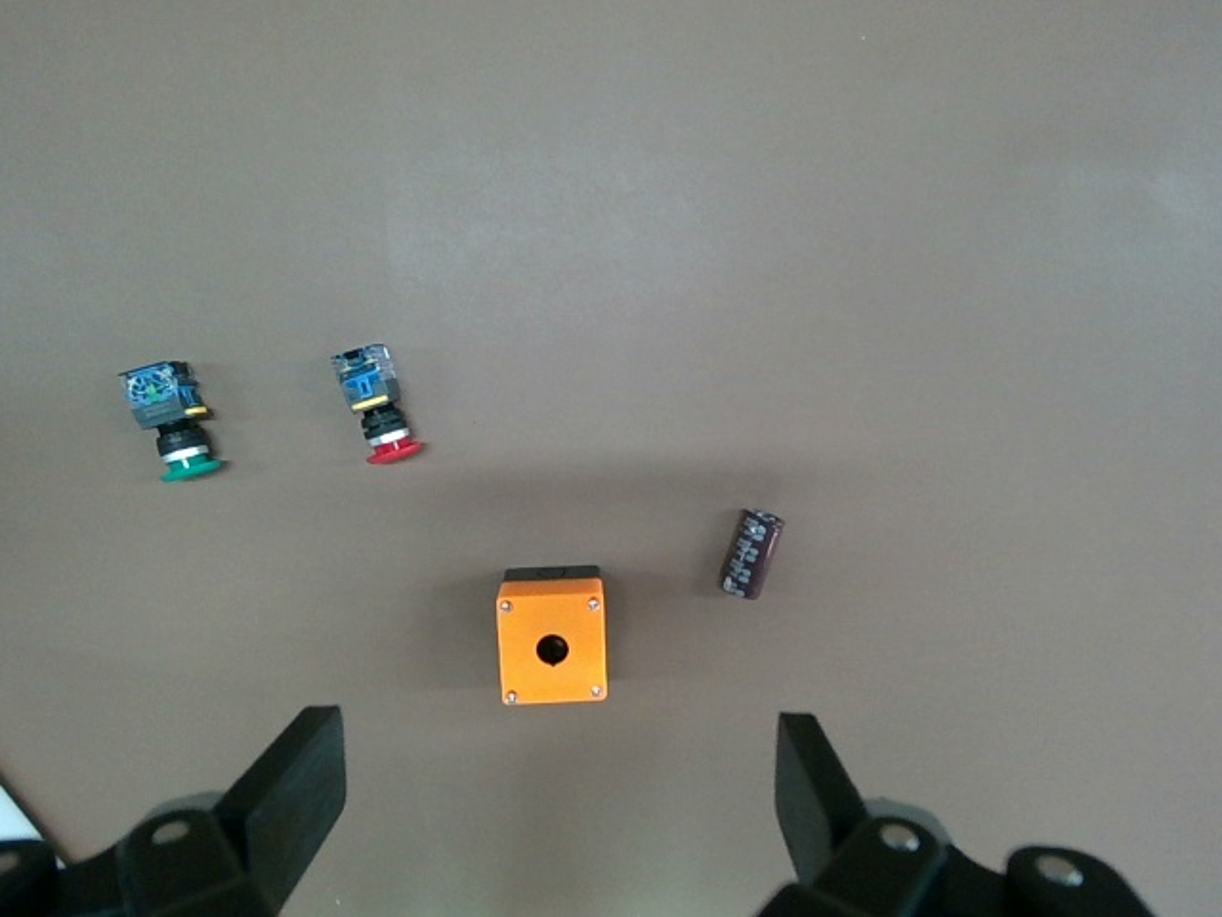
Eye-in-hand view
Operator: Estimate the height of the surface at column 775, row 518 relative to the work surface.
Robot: 20 mm
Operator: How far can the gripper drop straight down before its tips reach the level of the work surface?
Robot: 384 mm
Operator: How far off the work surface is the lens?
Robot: 535 mm
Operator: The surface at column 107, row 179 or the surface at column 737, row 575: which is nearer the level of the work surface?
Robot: the surface at column 107, row 179
